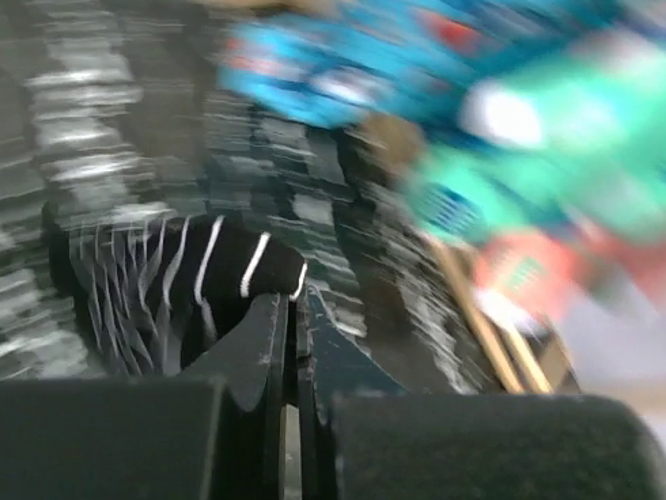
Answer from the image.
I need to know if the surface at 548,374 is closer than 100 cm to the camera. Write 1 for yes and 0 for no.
1
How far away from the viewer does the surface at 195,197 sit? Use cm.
About 48 cm
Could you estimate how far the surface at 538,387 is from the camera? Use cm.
About 68 cm
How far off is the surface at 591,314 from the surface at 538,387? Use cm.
About 22 cm
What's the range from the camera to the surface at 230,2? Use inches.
About 22 in
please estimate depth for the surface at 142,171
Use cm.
About 46 cm
